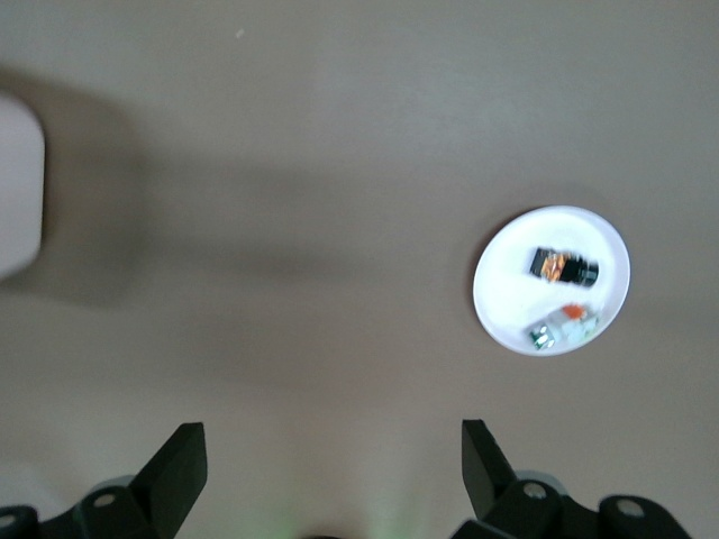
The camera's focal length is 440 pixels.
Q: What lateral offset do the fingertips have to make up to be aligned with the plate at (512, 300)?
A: right: 0.20 m
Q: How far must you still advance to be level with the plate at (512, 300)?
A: 0.37 m
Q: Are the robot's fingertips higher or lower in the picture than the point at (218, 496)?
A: higher
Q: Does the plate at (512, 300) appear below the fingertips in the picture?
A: no
